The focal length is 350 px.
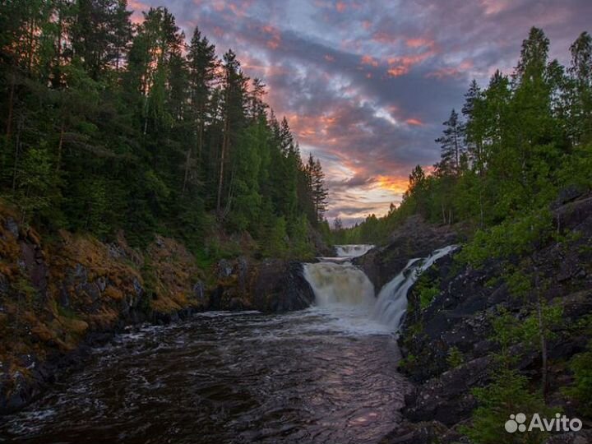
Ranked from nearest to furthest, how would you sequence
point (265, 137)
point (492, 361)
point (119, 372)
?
point (492, 361)
point (119, 372)
point (265, 137)

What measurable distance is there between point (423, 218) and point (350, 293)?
132 ft

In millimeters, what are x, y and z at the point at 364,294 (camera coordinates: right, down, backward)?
(6105, 6471, -30719)

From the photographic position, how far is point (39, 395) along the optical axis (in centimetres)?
1070

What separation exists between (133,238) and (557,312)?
2414cm

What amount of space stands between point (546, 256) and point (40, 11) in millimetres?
26332

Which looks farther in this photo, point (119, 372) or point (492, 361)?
point (119, 372)

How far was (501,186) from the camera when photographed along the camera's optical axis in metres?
8.12

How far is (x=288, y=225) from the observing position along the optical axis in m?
55.4

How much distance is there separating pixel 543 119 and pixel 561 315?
4486mm

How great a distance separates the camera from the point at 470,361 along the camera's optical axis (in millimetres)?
9164

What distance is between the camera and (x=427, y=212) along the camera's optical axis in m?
65.8

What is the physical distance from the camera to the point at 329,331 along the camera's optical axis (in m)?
20.5

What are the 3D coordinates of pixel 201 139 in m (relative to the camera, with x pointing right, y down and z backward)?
(-10.60, -9.30, -38.88)

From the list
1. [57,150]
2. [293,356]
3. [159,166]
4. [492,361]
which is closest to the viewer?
[492,361]

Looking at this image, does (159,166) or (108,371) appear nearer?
(108,371)

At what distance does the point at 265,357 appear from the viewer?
15469 millimetres

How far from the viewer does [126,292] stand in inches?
791

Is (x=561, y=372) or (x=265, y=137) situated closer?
(x=561, y=372)

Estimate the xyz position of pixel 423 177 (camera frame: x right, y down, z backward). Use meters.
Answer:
(28.20, -9.95, -76.69)

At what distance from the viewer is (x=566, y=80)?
91.7 feet

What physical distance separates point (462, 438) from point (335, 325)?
17.0 meters

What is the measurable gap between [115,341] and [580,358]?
18126 millimetres
